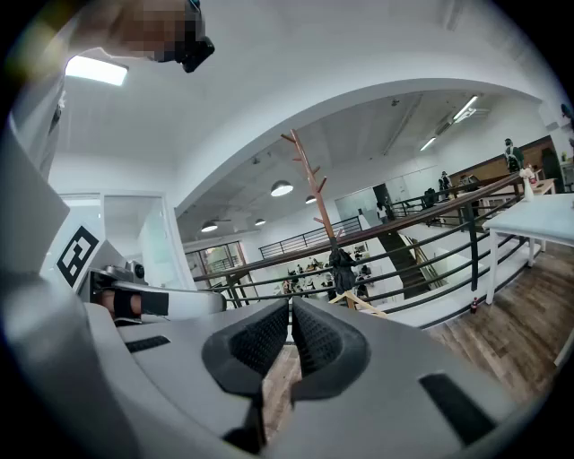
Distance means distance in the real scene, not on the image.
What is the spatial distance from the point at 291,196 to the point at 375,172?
3.912 meters

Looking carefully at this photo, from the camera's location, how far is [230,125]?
1326 mm

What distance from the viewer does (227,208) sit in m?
4.929

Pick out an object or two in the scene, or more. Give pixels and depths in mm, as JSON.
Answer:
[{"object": "stand", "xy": [323, 212], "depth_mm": 711}]

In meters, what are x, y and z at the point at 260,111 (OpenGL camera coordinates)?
(-0.322, 1.273, -1.174)

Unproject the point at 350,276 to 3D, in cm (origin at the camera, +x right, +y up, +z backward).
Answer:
(29.9, -23.7, -62.4)

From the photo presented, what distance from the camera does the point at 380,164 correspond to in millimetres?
4938

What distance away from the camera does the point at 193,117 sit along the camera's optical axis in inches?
55.14

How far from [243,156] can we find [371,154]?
19.008ft

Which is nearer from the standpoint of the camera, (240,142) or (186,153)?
(240,142)

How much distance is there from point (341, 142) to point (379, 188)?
316.5 cm

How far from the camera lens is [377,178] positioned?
5140 millimetres

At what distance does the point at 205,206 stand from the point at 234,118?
3.944 metres

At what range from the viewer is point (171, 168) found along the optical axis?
1.802 meters

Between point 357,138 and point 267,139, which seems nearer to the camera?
point 267,139

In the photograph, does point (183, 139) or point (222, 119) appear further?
point (183, 139)

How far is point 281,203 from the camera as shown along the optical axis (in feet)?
19.752

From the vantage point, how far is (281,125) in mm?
1135
